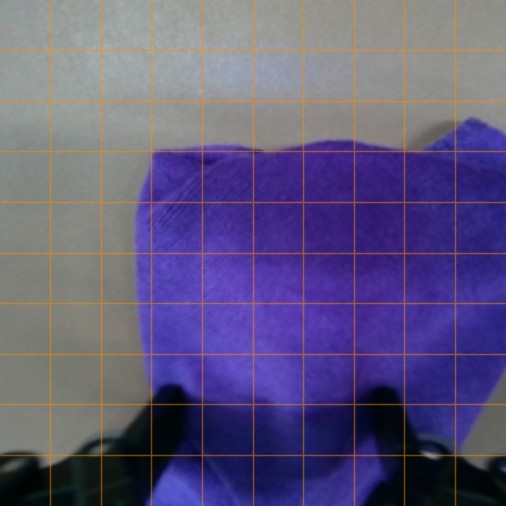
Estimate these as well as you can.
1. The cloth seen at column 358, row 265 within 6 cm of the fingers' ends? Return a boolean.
False
